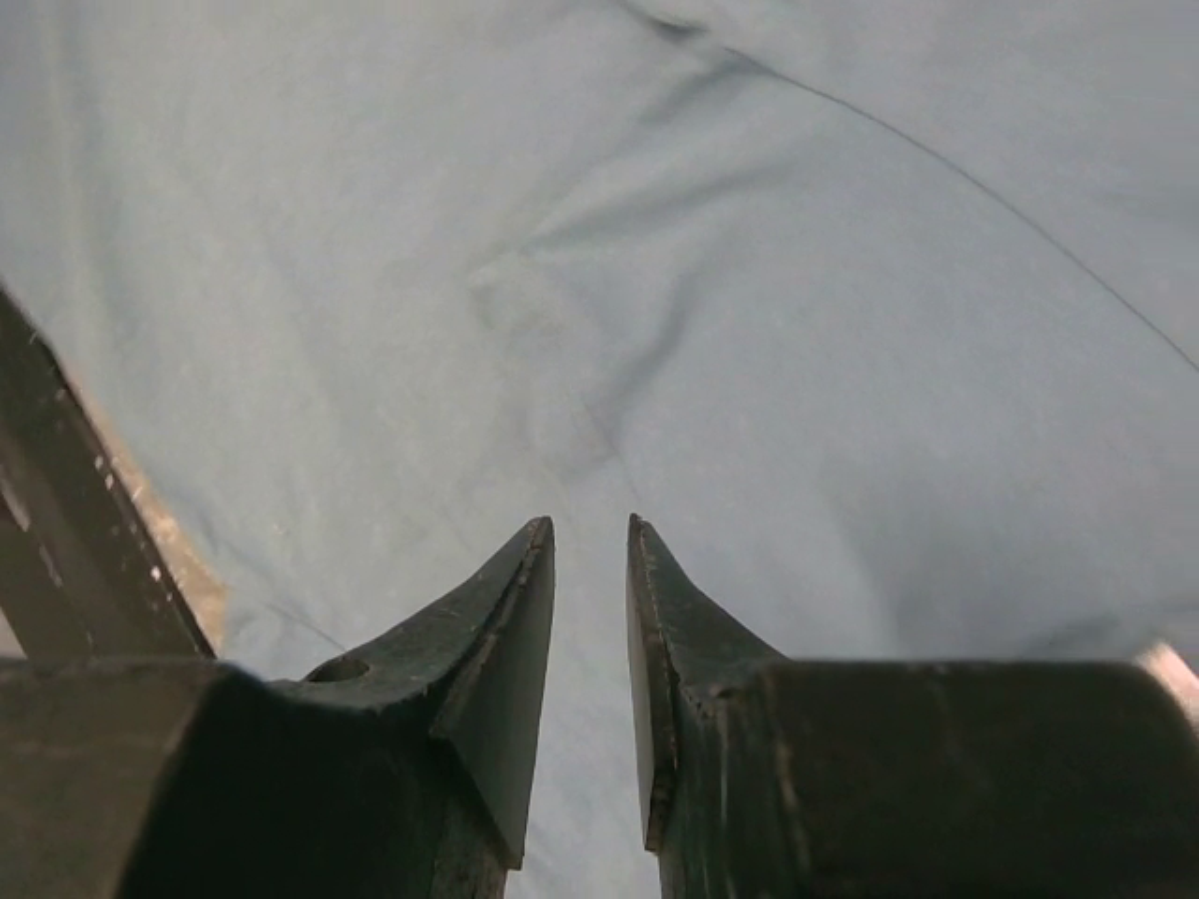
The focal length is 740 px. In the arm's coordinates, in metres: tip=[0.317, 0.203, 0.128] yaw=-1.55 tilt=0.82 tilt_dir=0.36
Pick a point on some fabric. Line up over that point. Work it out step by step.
Fabric: pixel (810, 281)
Spot straight below the gripper: (713, 464)
Gap right in the image ≈ 0.031 m
Gap up in the image ≈ 0.061 m
Image right, in the arm's axes = (cos(yaw), sin(yaw)) = (cos(-1.55), sin(-1.55)) = (0.021, -1.000)
Image up, in the arm's axes = (-sin(yaw), cos(yaw)) = (1.000, 0.021)
Move = gap right * image right + gap up * image up = 0.031 * (0.021, -1.000) + 0.061 * (1.000, 0.021) = (0.062, -0.030) m
Target = tip + move = (0.317, 0.203) + (0.062, -0.030) = (0.379, 0.173) m
Length of the move = sqrt(0.062^2 + (-0.030)^2) = 0.069 m
Already lined up (within 0.02 m)? 0.069 >= 0.02, so no
